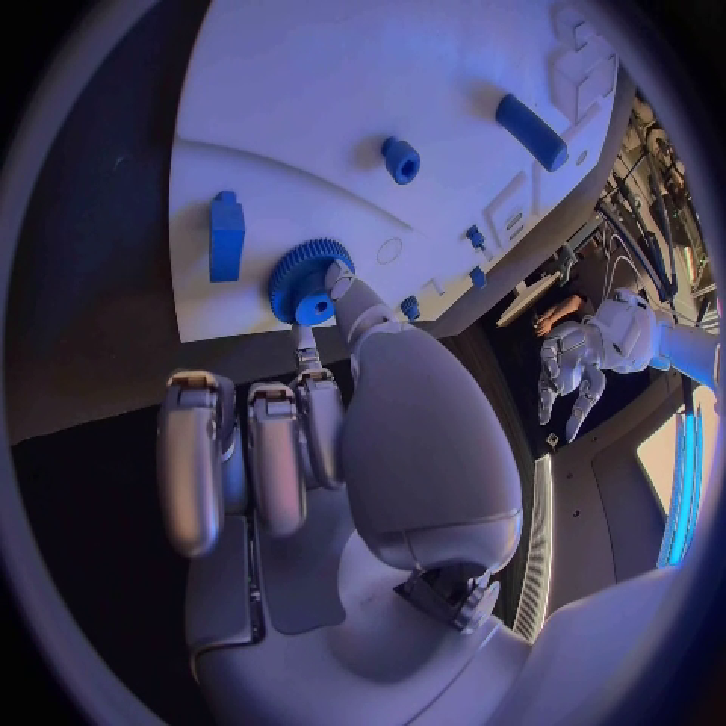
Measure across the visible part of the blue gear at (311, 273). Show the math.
True size ≈ 5.5 cm
Opposite edges: (289, 322), (328, 239)
Size in the image = √((328 − 289)² + (322 − 239)²) = 92 px
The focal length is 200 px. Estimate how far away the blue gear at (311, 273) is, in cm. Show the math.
Distance = focal length × true size / size in the image = 200 × 5.5 / 92 = 12.0 cm
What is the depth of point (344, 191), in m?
0.091
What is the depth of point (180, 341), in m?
0.113
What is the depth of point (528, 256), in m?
0.335
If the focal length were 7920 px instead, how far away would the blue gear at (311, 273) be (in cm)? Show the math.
Distance = focal length × true size / size in the image = 7920 × 5.5 / 92 = 473.5 cm
